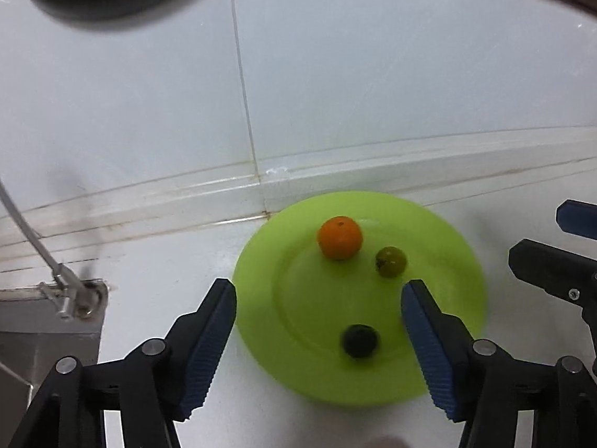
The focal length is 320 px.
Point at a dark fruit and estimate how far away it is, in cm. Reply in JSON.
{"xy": [360, 341], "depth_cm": 21.4}
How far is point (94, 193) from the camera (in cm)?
29.6
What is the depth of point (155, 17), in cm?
20.6
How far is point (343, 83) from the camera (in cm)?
28.8
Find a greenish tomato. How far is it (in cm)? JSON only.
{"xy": [391, 262], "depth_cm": 26.8}
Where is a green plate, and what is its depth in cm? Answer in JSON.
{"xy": [458, 293], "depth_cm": 25.3}
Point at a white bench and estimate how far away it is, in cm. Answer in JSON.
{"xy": [144, 301], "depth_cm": 26.9}
